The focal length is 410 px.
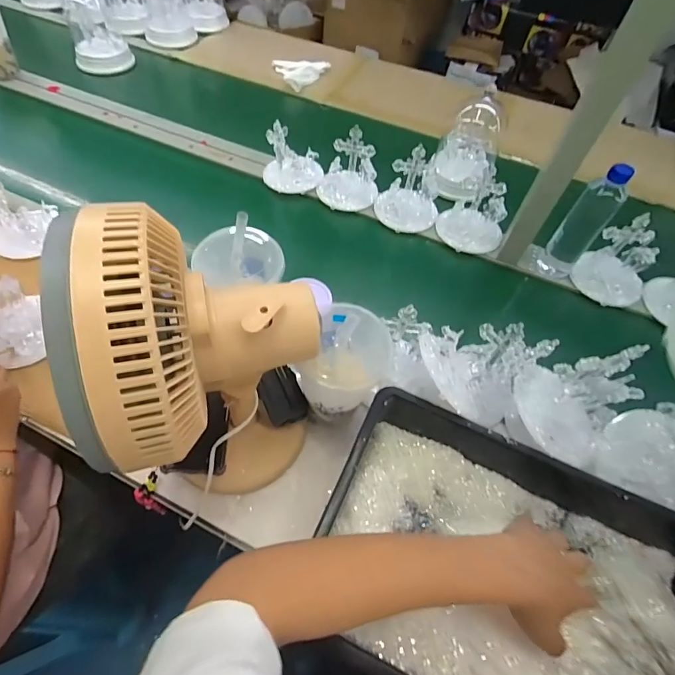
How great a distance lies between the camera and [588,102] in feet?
1.935

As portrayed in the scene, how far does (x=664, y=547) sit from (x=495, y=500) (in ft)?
0.620

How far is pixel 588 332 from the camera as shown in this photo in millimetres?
799

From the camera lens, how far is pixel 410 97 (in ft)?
3.987

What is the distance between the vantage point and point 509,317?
94.3 centimetres

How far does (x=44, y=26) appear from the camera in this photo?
1334 millimetres

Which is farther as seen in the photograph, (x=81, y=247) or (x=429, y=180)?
(x=429, y=180)

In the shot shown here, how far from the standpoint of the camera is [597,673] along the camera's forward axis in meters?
0.428

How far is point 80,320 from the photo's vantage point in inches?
9.70

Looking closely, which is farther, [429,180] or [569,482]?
[429,180]

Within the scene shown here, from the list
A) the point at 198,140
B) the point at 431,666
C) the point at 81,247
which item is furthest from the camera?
the point at 198,140

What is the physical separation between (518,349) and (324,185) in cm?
53.1

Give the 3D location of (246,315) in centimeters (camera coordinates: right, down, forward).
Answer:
(-7.7, -1.9, 34.0)

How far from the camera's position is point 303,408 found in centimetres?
53.4

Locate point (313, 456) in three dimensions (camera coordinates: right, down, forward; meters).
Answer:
(-0.033, 0.160, 0.553)

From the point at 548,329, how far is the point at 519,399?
1.444 ft

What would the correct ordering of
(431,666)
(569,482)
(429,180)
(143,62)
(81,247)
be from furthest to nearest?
1. (143,62)
2. (429,180)
3. (569,482)
4. (431,666)
5. (81,247)

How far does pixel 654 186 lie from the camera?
108.1 centimetres

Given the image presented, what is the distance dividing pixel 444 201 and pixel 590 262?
0.972 feet

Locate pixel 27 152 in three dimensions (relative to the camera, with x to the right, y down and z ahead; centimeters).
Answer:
(-105.9, -63.2, 132.8)

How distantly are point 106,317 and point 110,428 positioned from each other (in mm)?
76

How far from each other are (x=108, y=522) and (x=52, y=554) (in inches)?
20.70
